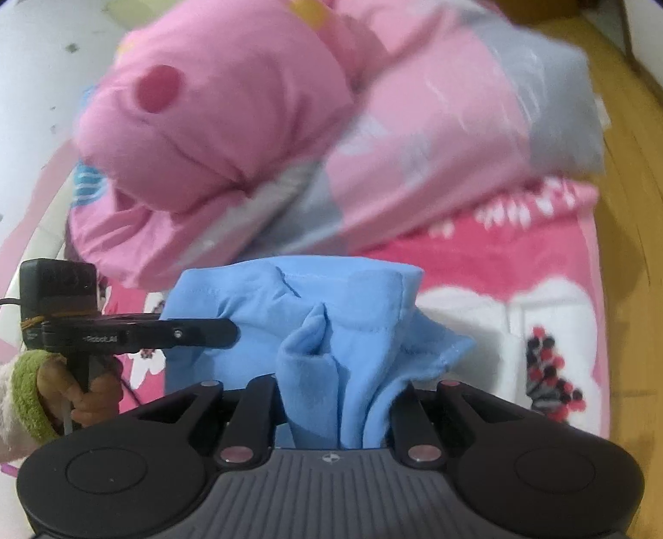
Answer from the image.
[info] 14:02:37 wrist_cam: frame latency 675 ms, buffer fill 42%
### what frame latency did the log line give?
the frame latency was 675 ms.

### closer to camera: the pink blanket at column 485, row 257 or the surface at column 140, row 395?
the pink blanket at column 485, row 257

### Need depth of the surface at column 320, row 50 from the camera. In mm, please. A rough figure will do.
That's 251 mm.

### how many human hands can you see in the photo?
just one

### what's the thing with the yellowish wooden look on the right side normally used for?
walking on

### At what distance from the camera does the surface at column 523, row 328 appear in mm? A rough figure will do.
214 mm from the camera.

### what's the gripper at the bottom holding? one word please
cloth

